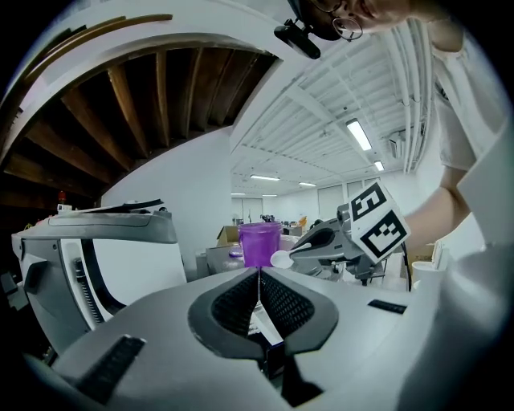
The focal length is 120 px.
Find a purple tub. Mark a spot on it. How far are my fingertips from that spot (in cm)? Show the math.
Where the fingertips would meet: pixel (265, 263), depth ≈ 11.0 cm
Purple tub: pixel (259, 243), depth ≈ 37.4 cm
Forward = object depth − fingertip depth = 37.4 − 11.0 = 26.4 cm
Right of the fingertips ≈ 0.2 cm
Down from the fingertips ≈ 6.1 cm
Total distance = √(forward² + right² + down²) = √(26.4² + 0.2² + 6.1²) = 27.1 cm
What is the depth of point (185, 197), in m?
1.463
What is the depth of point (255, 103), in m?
1.199
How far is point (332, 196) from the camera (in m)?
4.940
